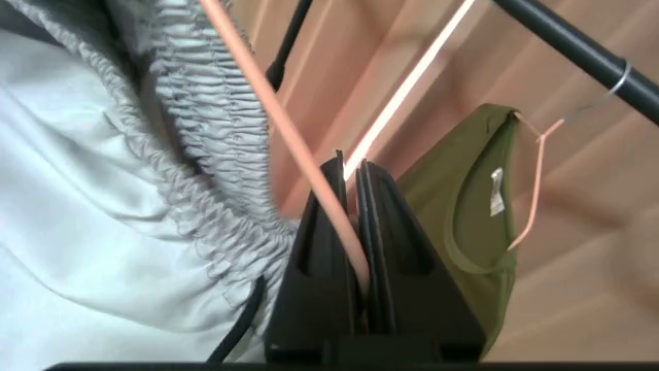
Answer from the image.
Q1. Which of pixel [587, 115] and pixel [630, 20] is the camera farther from?
A1. pixel [587, 115]

Q2. What's the distance between pixel [630, 20] and pixel [607, 282]? I need it in mm. Digits only.
A2. 380

Q3. What depth would a depth sensor at the camera report for pixel [526, 350]? I need it in mm. Digits only.
A3. 660

Q4. Looking at this photo, what's the depth of pixel [607, 282]? I need it in mm. Digits only.
A4. 523

Q5. So how far is pixel [602, 124] from pixel [526, 350]? I need it in mm. Digits only.
A5. 461

Q6. Looking at this photo, what's the depth of pixel [406, 42]? I need it in mm. Digits only.
A6. 551

Q7. If I'm looking through this camera, how far away is pixel [622, 160]? I need it in mm. Digits only.
A7. 453

